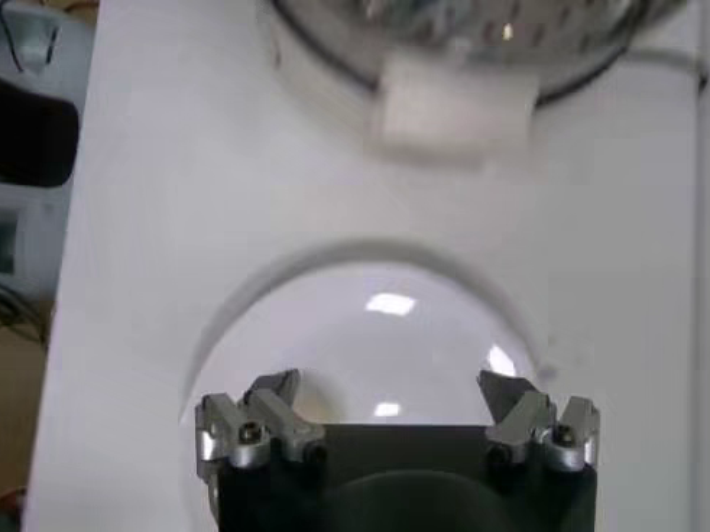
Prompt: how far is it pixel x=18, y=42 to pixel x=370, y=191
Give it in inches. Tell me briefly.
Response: ~37.0 in

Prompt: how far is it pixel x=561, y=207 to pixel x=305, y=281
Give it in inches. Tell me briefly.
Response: ~10.0 in

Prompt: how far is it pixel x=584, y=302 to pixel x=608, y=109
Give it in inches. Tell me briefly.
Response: ~7.7 in

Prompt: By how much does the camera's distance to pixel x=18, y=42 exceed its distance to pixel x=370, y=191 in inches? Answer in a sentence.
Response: The gap is 20.6 in.

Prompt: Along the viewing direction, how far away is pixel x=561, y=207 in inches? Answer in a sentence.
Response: That's 17.7 in.

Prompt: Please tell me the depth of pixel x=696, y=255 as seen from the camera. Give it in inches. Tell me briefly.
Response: Estimated at 18.0 in.

